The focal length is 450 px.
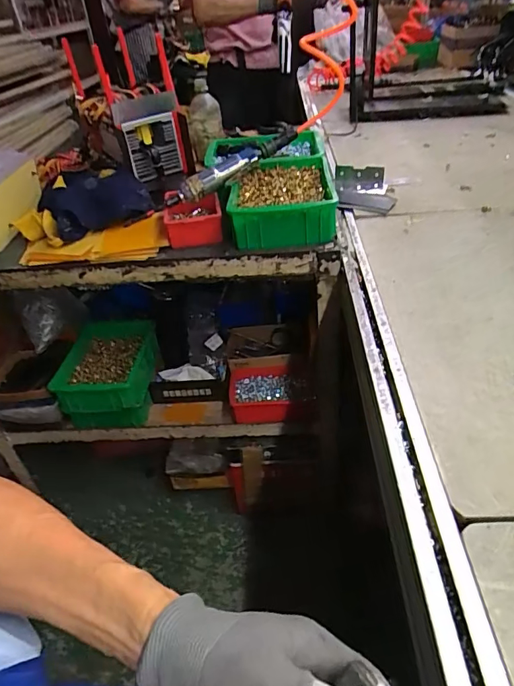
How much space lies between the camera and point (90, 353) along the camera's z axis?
1075 millimetres

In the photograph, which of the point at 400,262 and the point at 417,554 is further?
the point at 400,262

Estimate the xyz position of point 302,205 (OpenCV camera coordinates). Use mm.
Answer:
(73, -218, 715)

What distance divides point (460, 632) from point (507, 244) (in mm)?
604

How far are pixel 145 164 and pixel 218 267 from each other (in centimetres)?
32.3

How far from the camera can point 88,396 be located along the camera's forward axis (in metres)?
0.935

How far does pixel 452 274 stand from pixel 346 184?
1.279 ft

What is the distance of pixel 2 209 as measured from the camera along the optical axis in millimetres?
988

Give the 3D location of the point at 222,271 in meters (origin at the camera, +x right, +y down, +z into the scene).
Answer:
(-0.058, -0.119, 0.746)

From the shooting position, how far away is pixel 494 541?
0.359m

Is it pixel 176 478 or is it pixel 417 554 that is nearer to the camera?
pixel 417 554

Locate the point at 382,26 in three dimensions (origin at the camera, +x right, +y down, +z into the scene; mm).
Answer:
(608, -1537, 2182)

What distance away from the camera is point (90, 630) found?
29.0 cm

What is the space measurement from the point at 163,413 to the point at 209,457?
20.6 centimetres

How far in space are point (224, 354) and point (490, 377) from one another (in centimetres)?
69.9

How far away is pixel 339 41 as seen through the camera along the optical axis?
232.9 cm

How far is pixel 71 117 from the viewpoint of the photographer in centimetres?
139.1

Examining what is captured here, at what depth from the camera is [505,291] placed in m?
0.627

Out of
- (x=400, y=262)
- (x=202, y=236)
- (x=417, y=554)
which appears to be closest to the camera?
(x=417, y=554)

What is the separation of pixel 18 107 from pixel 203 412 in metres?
1.075

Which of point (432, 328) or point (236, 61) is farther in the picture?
point (236, 61)

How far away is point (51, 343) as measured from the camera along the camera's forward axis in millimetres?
1078

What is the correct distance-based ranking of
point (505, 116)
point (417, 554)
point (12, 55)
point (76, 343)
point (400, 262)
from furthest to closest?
point (505, 116) → point (12, 55) → point (76, 343) → point (400, 262) → point (417, 554)
